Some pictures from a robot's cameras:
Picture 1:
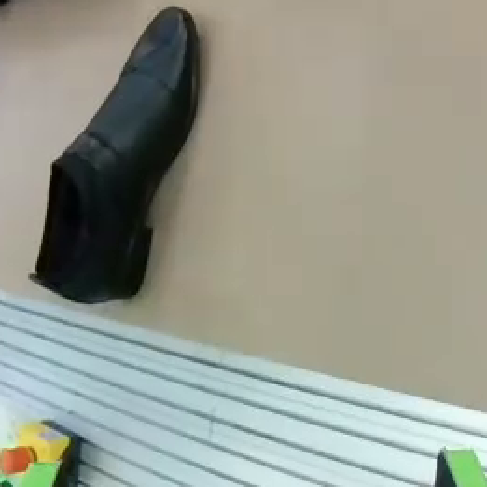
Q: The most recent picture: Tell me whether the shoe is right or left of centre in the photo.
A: left
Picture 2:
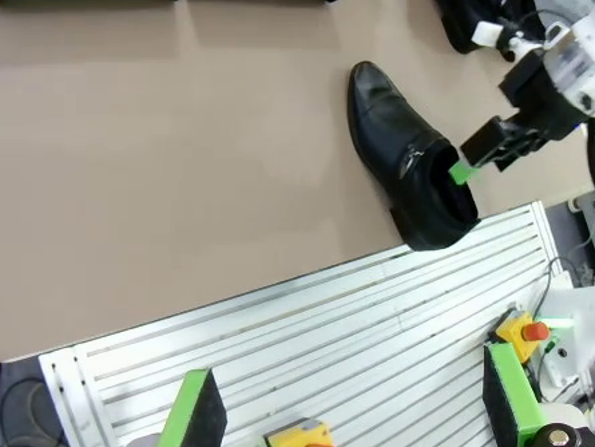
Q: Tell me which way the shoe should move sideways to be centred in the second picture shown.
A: left
